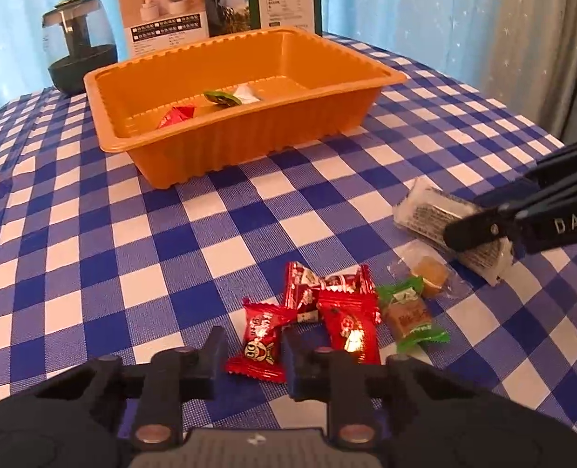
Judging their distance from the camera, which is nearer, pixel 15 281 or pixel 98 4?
pixel 15 281

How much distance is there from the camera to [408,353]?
16.8cm

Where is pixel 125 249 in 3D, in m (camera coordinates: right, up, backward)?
(-0.111, -0.010, -0.221)

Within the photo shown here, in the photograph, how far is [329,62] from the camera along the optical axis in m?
0.368

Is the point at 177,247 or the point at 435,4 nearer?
the point at 177,247

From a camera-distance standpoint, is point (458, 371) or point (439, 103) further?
point (439, 103)

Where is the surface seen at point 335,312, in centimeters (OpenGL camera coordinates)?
(2.4, -3.9, -16.8)

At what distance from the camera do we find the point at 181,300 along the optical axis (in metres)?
0.193

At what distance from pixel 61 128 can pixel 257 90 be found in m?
0.263

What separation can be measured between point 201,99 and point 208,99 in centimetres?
3.1

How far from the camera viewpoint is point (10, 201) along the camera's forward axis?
263 millimetres

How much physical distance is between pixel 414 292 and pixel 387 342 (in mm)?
31

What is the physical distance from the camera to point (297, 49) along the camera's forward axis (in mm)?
402

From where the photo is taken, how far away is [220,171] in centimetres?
28.3

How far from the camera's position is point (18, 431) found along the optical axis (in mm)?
44

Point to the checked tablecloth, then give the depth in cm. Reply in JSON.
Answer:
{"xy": [79, 244], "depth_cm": 22.4}

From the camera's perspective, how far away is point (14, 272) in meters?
0.201

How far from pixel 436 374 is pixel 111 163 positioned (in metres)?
0.320
